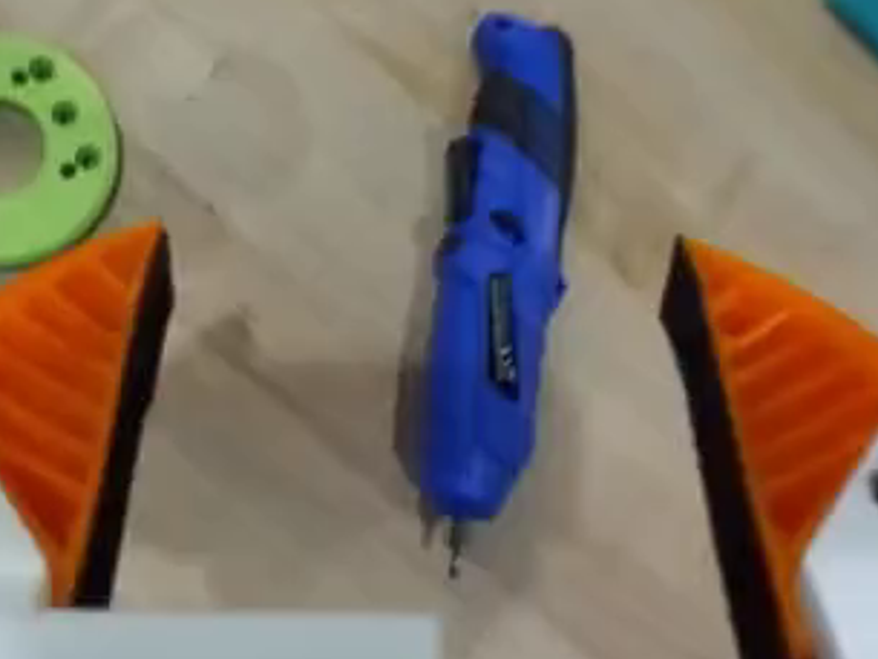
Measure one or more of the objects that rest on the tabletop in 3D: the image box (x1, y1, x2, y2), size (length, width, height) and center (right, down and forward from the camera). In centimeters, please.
- blue electric screwdriver: [420, 14, 576, 576]; [19.7, 4.6, 4.3]; [1.8, -2.0, 40.1] cm

